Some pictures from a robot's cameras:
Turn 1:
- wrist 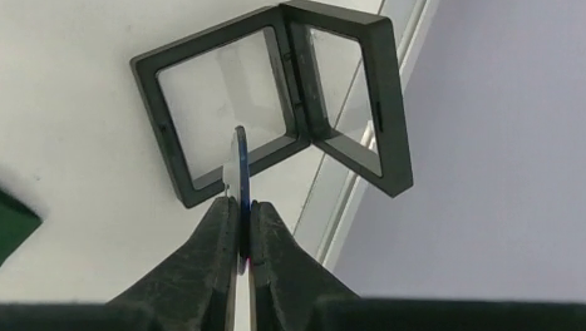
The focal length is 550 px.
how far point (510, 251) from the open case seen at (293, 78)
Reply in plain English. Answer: The real-world distance between point (510, 251) and the open case seen at (293, 78) is approximately 0.132m.
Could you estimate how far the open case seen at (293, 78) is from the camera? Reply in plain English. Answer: The open case seen at (293, 78) is at a depth of 0.251m.
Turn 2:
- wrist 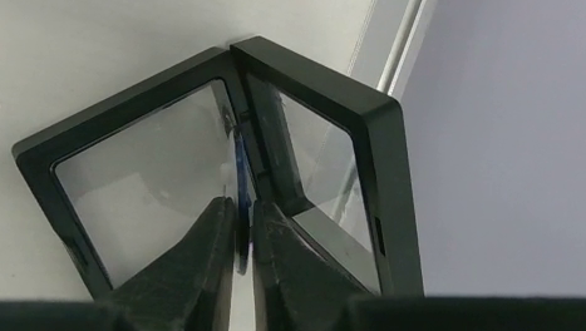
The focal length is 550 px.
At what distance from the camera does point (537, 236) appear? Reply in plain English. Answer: As far as I can tell, point (537, 236) is 0.217m from the camera.
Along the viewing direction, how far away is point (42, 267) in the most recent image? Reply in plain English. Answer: The depth of point (42, 267) in the most recent image is 0.159m.
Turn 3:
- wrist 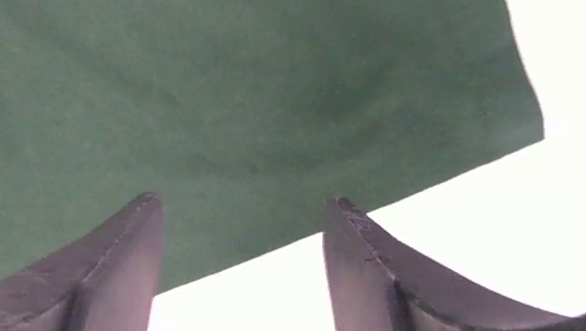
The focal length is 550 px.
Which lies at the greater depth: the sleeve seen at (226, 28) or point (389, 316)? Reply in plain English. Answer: From the camera's viewpoint, the farther of the sleeve seen at (226, 28) and point (389, 316) is the sleeve seen at (226, 28).
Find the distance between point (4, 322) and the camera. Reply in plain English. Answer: Relative to the camera, point (4, 322) sits at a depth of 0.060m.
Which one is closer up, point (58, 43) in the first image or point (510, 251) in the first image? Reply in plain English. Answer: Between point (58, 43) in the first image and point (510, 251) in the first image, the one closer to the camera is point (58, 43) in the first image.
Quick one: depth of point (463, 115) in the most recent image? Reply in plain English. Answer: From where the picture was taken, point (463, 115) in the most recent image is about 0.250m away.
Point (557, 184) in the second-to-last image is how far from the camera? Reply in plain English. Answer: As far as I can tell, point (557, 184) in the second-to-last image is 0.214m from the camera.
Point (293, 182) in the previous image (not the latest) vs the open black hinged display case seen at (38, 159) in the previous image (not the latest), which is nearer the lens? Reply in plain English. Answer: Of point (293, 182) in the previous image (not the latest) and the open black hinged display case seen at (38, 159) in the previous image (not the latest), the camera is closer to the open black hinged display case seen at (38, 159) in the previous image (not the latest).
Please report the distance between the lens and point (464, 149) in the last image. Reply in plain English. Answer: As far as I can tell, point (464, 149) in the last image is 0.260m from the camera.
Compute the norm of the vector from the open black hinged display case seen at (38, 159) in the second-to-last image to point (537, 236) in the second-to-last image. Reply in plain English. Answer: The segment joining the open black hinged display case seen at (38, 159) in the second-to-last image and point (537, 236) in the second-to-last image has a length of 0.181m.
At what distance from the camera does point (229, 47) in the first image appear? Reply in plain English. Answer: The z-distance from the camera to point (229, 47) in the first image is 0.232m.
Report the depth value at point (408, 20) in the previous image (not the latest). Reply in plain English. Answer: The range from the camera to point (408, 20) in the previous image (not the latest) is 0.246m.
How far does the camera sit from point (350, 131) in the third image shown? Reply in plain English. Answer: Point (350, 131) in the third image shown is at a depth of 0.245m.
